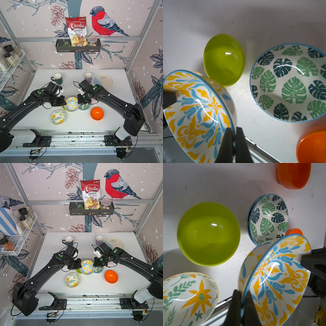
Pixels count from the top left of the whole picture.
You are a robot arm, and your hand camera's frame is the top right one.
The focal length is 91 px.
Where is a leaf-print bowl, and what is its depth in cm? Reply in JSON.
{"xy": [294, 83], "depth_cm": 17.9}
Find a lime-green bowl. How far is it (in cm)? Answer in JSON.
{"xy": [223, 58], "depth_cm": 24.3}
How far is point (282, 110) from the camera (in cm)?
17.2
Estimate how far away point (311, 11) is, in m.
0.165
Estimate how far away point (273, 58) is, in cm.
17.4
